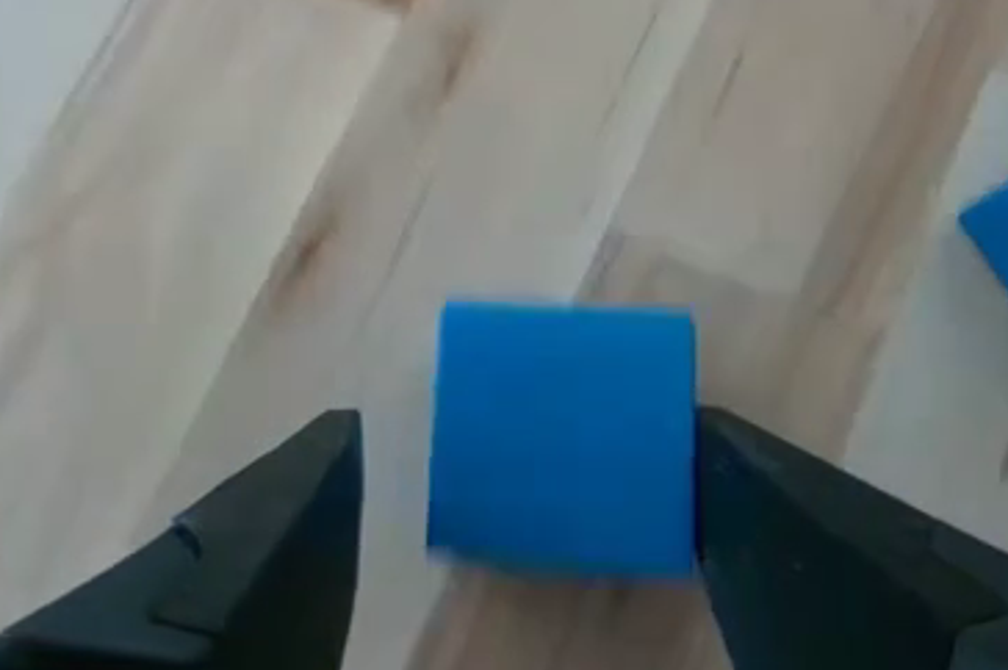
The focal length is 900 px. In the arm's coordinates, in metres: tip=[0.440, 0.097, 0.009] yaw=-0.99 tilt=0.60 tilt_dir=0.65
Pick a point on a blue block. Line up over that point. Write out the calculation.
Blue block: at (560, 469)
Spot straight below the gripper: (535, 455)
Offset right in the picture ≈ 0.003 m
Offset up in the picture ≈ -0.003 m
Picture right, in the arm's axes = (cos(yaw), sin(yaw)) = (cos(-0.99), sin(-0.99)) = (0.549, -0.836)
Picture up, in the arm's axes = (-sin(yaw), cos(yaw)) = (0.836, 0.549)
Move = offset right × picture right + offset up × picture up = 0.003 × (0.549, -0.836) + (-0.003) × (0.836, 0.549) = (-0.001, -0.004) m
Goal = tip + move = (0.440, 0.097) + (-0.001, -0.004) = (0.439, 0.093) m
Length of the move = √((-0.001)² + (-0.004)²) = 0.004 m
Already lined up (within 0.02 m)? 0.004 < 0.02, so yes
